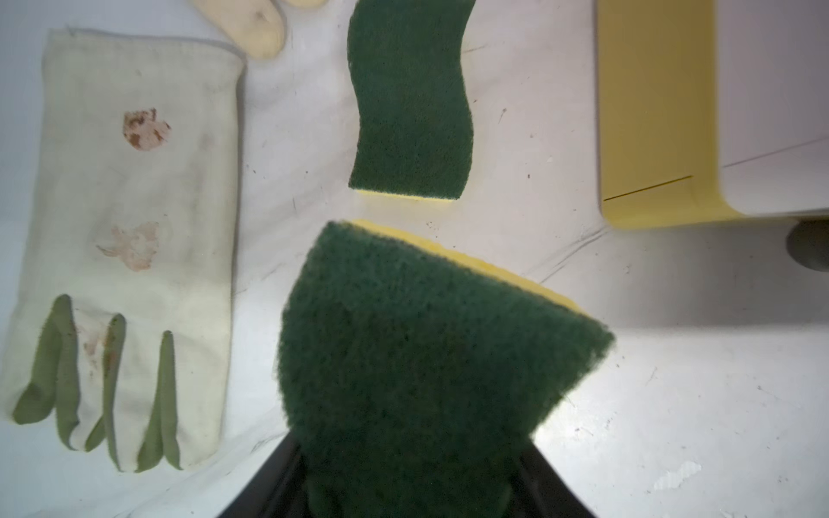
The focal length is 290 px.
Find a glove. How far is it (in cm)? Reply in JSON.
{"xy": [126, 225], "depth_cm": 18.8}
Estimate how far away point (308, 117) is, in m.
0.194
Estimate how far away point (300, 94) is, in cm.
19.4
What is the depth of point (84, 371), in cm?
18.9
